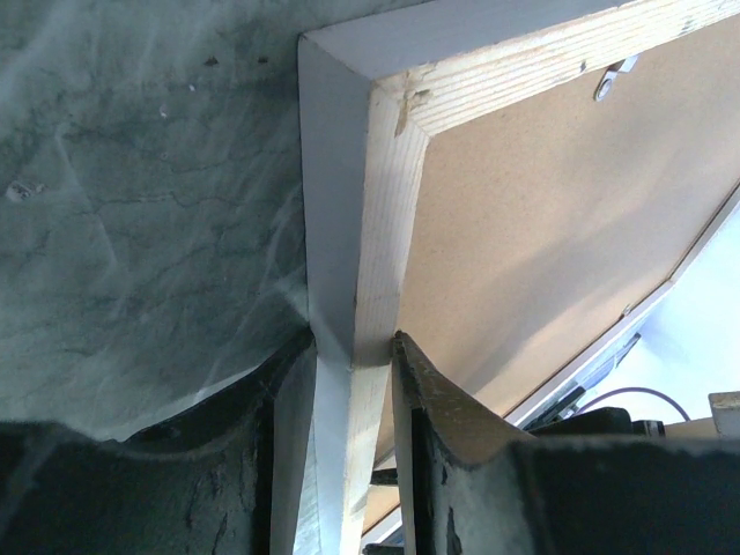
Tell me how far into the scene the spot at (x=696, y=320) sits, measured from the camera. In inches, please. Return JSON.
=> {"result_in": 29.5}
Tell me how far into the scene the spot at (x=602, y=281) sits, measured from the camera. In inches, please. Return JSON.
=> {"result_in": 13.4}
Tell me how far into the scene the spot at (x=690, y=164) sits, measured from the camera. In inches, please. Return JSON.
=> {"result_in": 12.0}
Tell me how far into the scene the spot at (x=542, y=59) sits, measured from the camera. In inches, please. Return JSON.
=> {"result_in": 4.1}
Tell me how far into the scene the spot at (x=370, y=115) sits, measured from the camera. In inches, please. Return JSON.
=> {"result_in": 3.3}
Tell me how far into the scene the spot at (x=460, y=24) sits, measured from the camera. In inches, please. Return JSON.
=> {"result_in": 3.8}
